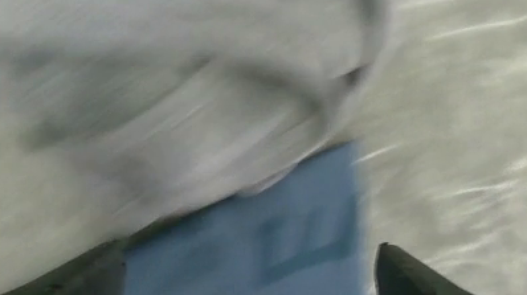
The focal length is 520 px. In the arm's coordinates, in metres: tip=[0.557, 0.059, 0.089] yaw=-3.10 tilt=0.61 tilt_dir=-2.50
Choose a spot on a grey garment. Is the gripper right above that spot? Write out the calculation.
Grey garment: pixel (77, 61)
Going straight down, the gripper lands at: (166, 160)
Error right in the picture: about -0.025 m
Error up in the picture: about 0.043 m
Picture right, in the arm's axes = (cos(yaw), sin(yaw)) = (cos(-3.10), sin(-3.10)) = (-0.999, -0.042)
Picture up, in the arm's axes = (-sin(yaw), cos(yaw)) = (0.042, -0.999)
Move = error right * picture right + error up * picture up = -0.025 * (-0.999, -0.042) + 0.043 * (0.042, -0.999) = (0.027, -0.042) m
Goal = tip + move = (0.557, 0.059) + (0.027, -0.042) = (0.584, 0.017) m
Length of the move = sqrt(0.027^2 + (-0.042)^2) = 0.050 m
Lined up (within 0.02 m)? 0.050 >= 0.02, so no
